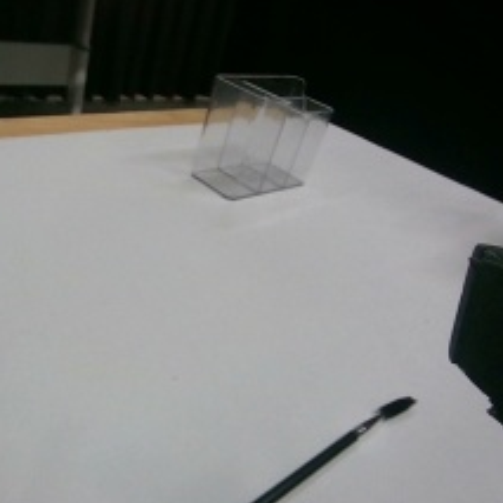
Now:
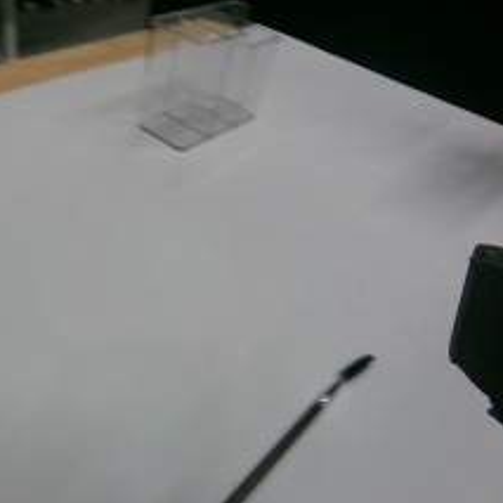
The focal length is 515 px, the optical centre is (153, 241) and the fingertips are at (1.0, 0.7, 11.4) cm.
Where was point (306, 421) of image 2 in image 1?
[339, 447]
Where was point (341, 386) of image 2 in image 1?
[378, 422]
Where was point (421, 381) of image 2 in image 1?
[464, 430]
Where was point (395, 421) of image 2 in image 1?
[435, 464]
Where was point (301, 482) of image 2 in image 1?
out of view
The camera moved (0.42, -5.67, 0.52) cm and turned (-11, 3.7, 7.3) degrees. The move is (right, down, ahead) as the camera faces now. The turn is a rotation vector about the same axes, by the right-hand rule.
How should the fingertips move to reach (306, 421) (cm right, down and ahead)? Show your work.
Match in image 1: (339, 447)
Lens distortion: small
Corrected for the turn = (339, 447) rotated by (11, -3.7, -7.3) degrees = (311, 315)
Shift in y = 315 - 421 = -106 px
Pixels from centre = 315 - 241 = 74 px
Depth = (focal length * move down - pixels from centre * move ahead) / shift = (515 * (-5.67) - 74 * 0.52) / (-106) = (-2920.05 - 38.48) / (-106) = -2958.53 / (-106) = 27.9 cm
Right of the camera = (x - centre x) * depth / focal length = (306 - 153) * 27.9 / 515 = 8.3 cm
Down from the camera = (y - centre y) * depth / focal length = (421 - 241) * 27.9 / 515 = 9.8 cm
From the fingertips = (right, down, depth) - fingertips = (8.3, 9.8, 27.9) - (1.0, 0.7, 11.4) = (7.3, 9.1, 16.5) cm
Would closing now pinch that exact spot? no
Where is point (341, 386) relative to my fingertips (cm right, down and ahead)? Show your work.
Match in image 1: (378, 422)
Lens distortion: small
Corrected for the turn = (378, 422) rotated by (11, -3.7, -7.3) degrees = (345, 288)
Shift in y = 288 - 386 = -98 px
Pixels from centre = 288 - 241 = 47 px
Depth = (focal length * move down - pixels from centre * move ahead) / shift = (515 * (-5.67) - 47 * 0.52) / (-98) = (-2920.05 - 24.44) / (-98) = -2944.49 / (-98) = 30.0 cm
Right of the camera = (x - centre x) * depth / focal length = (341 - 153) * 30.0 / 515 = 11.0 cm
Down from the camera = (y - centre y) * depth / focal length = (386 - 241) * 30.0 / 515 = 8.4 cm
From the fingertips = (right, down, depth) - fingertips = (11.0, 8.4, 30.0) - (1.0, 0.7, 11.4) = (10.0, 7.7, 18.6) cm
Would closing now pinch that exact spot? no
